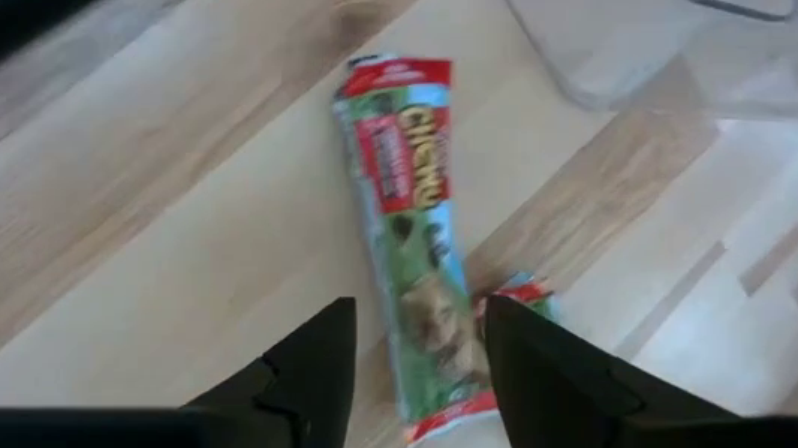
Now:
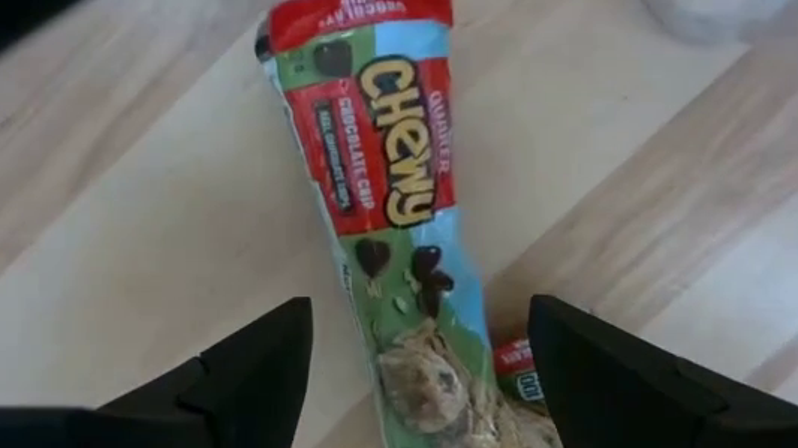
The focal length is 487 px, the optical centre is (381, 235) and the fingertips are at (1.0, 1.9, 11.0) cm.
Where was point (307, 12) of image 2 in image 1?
[369, 75]
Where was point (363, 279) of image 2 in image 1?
[395, 243]
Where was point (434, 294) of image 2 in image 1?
[437, 257]
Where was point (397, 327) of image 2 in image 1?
[415, 275]
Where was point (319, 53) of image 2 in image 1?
[376, 99]
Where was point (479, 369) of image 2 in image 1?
[464, 311]
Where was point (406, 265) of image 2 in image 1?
[422, 234]
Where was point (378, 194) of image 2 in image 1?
[409, 186]
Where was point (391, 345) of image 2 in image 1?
[410, 288]
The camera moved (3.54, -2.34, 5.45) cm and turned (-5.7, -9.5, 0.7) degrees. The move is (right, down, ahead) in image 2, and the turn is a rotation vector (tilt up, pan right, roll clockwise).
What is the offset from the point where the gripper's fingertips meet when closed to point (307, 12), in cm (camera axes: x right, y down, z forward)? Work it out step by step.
Match in image 1: (369, 75)
Lens distortion: small
Corrected for the turn = (369, 75) rotated by (5.7, 9.5, -0.7) degrees = (449, 17)
Disparity in x = 449 - 307 = 142 px
Pixels from centre = 449 - 381 = 68 px
Depth = (focal length * move right - pixels from centre * move ahead) / disparity = (487 * 3.54 - 68 * 5.45) / 142 = (1723.98 - 370.6) / 142 = 1353.38 / 142 = 9.5 cm
Right of the camera = (x - centre x) * depth / focal length = (307 - 381) * 9.5 / 487 = -1.4 cm
Down from the camera = (y - centre y) * depth / focal length = (12 - 235) * 9.5 / 487 = -4.4 cm
Offset = (right, down, depth) - fingertips = (-1.4, -4.4, 9.5) - (1.0, 1.9, 11.0) = (-2.4, -6.3, -1.5) cm
If I closed now, would that point be between the fingertips? no
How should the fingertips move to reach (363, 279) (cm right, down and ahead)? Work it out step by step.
Match in image 1: (395, 243)
Lens distortion: small
Corrected for the turn = (395, 243) rotated by (5.7, 9.5, -0.7) degrees = (477, 193)
Disparity in x = 477 - 363 = 114 px
Pixels from centre = 477 - 381 = 96 px
Depth = (focal length * move right - pixels from centre * move ahead) / disparity = (487 * 3.54 - 96 * 5.45) / 114 = (1723.98 - 523.2) / 114 = 1200.78 / 114 = 10.5 cm
Right of the camera = (x - centre x) * depth / focal length = (363 - 381) * 10.5 / 487 = -0.4 cm
Down from the camera = (y - centre y) * depth / focal length = (279 - 235) * 10.5 / 487 = 0.9 cm
Offset = (right, down, depth) - fingertips = (-0.4, 0.9, 10.5) - (1.0, 1.9, 11.0) = (-1.4, -1.0, -0.5) cm
If I closed now, would that point be between the fingertips? maybe
